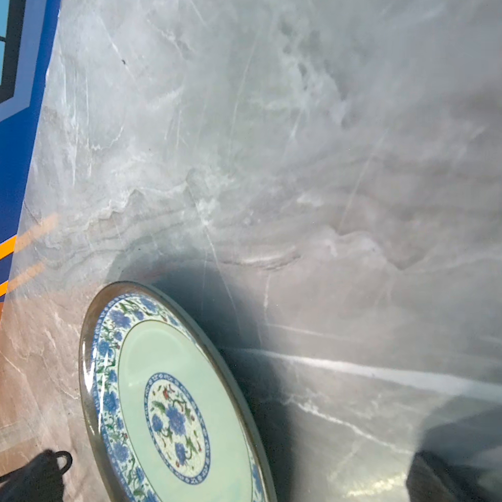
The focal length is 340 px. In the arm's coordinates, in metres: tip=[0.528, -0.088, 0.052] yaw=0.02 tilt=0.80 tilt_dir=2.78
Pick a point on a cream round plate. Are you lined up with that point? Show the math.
Cream round plate: at (178, 448)
Going straight down, the gripper lands at: (308, 411)
Error right in the picture ≈ -0.073 m
Error up in the picture ≈ -0.049 m
Picture right, in the arm's axes = (cos(yaw), sin(yaw)) = (cos(0.02), sin(0.02)) = (1.000, 0.020)
Picture up, in the arm's axes = (-sin(yaw), cos(yaw)) = (-0.020, 1.000)
Move = error right × picture right + error up × picture up = -0.073 × (1.000, 0.020) + (-0.049) × (-0.020, 1.000) = (-0.072, -0.050) m
Target = tip + move = (0.528, -0.088) + (-0.072, -0.050) = (0.456, -0.138) m
Distance to move = √((-0.072)² + (-0.050)²) = 0.088 m
Lined up (within 0.02 m)? 0.088 ≥ 0.02, so no
